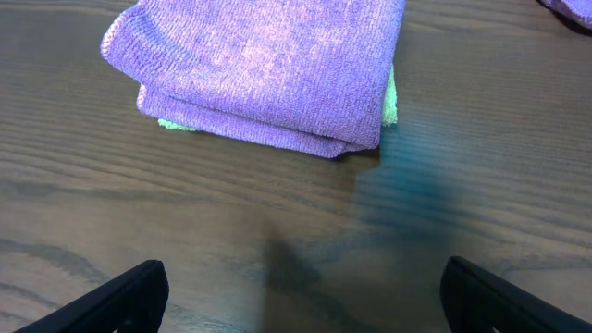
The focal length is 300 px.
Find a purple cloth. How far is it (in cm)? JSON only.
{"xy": [260, 70], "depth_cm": 15.0}
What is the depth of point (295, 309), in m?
0.164
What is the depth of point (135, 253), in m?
0.188
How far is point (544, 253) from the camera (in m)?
0.165
